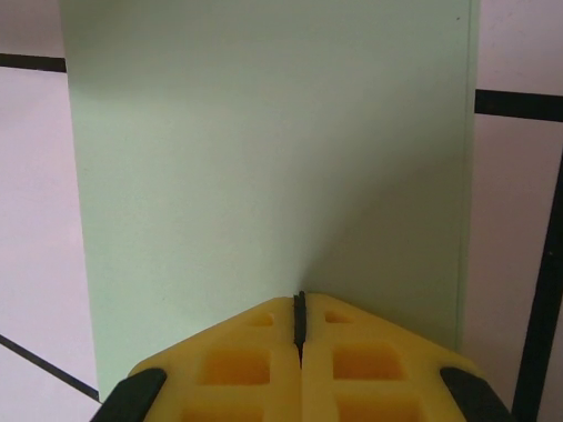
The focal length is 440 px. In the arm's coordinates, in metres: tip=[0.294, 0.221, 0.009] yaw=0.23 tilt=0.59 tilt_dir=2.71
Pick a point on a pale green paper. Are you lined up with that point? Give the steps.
Pale green paper: pixel (271, 41)
Spot straight below the gripper: (305, 318)
Offset right in the image ≈ -0.005 m
Offset up in the image ≈ 0.058 m
Image right, in the arm's axes = (cos(yaw), sin(yaw)) = (cos(0.23), sin(0.23)) = (0.974, 0.228)
Image up, in the arm's axes = (-sin(yaw), cos(yaw)) = (-0.228, 0.974)
Move = offset right × image right + offset up × image up = -0.005 × (0.974, 0.228) + 0.058 × (-0.228, 0.974) = (-0.018, 0.055) m
New position = tip + move = (0.294, 0.221) + (-0.018, 0.055) = (0.276, 0.276) m
Length of the move = √((-0.018)² + 0.055²) = 0.058 m
Lined up (within 0.02 m)? 0.058 ≥ 0.02, so no
